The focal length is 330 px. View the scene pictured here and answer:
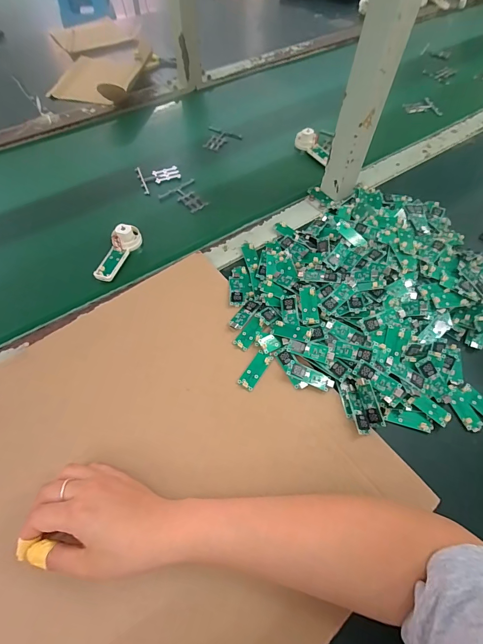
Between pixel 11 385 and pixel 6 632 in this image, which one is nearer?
pixel 6 632

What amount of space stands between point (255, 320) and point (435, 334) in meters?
0.210

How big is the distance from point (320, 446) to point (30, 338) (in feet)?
1.131

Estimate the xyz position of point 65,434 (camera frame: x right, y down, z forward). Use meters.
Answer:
(-0.181, 0.115, 0.342)

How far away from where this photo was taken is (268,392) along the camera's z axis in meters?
0.361

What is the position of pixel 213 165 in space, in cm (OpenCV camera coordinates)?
(-5.0, -27.2, 57.9)

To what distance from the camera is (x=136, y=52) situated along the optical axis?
2.423 feet

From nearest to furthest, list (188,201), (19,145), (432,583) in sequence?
(432,583), (188,201), (19,145)

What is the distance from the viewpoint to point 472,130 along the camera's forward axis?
25.64 inches

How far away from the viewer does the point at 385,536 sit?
0.247m

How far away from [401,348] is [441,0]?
4.032ft

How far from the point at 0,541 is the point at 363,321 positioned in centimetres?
41.6

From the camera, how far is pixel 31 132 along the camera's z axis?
599 mm

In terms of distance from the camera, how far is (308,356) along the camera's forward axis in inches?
14.77

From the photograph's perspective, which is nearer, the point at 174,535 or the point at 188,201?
the point at 174,535

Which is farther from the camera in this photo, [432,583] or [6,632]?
[6,632]

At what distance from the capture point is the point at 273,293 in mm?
412

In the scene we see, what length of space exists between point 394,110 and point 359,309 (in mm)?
544

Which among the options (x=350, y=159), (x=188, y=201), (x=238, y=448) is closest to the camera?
(x=238, y=448)

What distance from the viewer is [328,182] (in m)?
0.515

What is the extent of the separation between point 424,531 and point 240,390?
0.197 metres

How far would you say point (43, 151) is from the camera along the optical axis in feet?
1.990

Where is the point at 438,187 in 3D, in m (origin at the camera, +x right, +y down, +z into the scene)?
(0.333, -0.228, 0.563)
